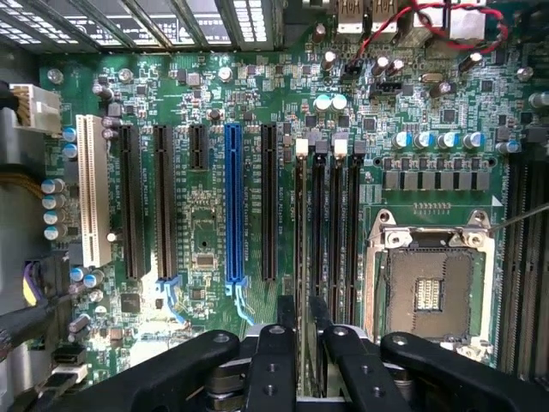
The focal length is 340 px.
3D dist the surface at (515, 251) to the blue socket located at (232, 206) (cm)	16.9
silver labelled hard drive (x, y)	Not visible
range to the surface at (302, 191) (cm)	19.6
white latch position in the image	(301, 146)
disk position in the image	Disk not visible
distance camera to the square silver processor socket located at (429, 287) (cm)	20.1
